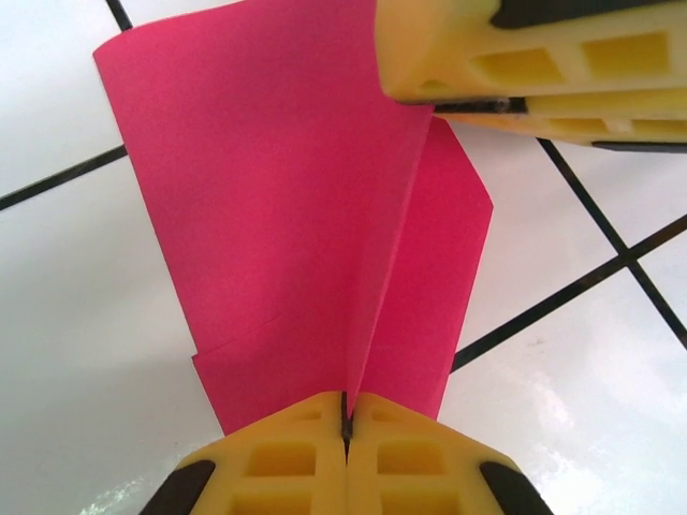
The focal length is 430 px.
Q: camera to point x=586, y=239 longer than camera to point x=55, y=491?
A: Yes.
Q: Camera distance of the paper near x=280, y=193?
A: 0.124 m.
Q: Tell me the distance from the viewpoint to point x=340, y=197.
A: 0.124 m.
